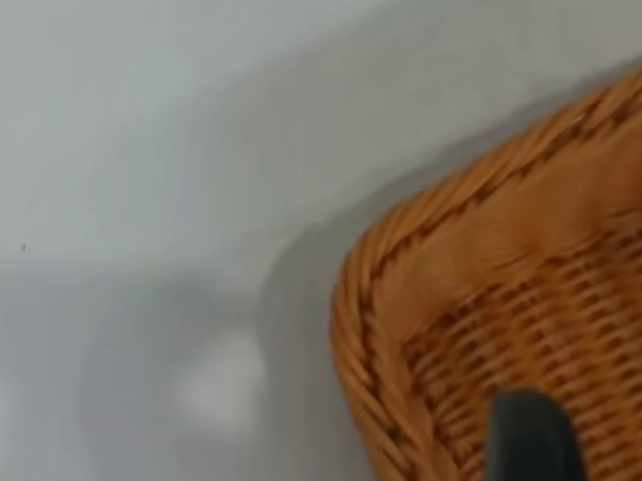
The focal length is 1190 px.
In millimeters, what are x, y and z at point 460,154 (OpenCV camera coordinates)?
(50, -31, 425)

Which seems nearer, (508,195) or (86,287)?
(508,195)

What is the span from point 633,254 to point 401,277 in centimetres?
12.7

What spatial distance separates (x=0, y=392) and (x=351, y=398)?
133mm

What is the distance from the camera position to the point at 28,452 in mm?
387

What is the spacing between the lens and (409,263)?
1.061ft

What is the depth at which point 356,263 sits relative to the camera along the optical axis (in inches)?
12.55

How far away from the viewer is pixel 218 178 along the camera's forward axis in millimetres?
408

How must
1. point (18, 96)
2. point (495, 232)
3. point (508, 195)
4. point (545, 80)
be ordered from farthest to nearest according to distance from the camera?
point (545, 80)
point (18, 96)
point (495, 232)
point (508, 195)

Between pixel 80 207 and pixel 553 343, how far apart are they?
0.545 ft

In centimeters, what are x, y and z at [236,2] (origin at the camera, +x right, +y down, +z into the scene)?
(-3.0, -8.3, 41.6)

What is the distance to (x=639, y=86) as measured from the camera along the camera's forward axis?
1.125 ft

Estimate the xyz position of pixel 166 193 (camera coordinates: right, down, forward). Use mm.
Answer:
(-52, -16, 404)

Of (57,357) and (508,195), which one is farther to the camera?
(57,357)

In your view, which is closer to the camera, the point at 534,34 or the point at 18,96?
the point at 18,96

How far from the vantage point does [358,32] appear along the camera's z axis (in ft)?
1.389

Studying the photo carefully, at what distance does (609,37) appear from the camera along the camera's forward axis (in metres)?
0.441

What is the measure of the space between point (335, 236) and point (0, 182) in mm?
113

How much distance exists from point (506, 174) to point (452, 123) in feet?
0.322

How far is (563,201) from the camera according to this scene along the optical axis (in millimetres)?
373

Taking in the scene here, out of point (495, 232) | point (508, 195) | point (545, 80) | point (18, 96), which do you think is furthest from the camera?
point (545, 80)

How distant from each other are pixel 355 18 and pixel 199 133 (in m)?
0.070

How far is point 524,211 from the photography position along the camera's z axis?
35.9 cm
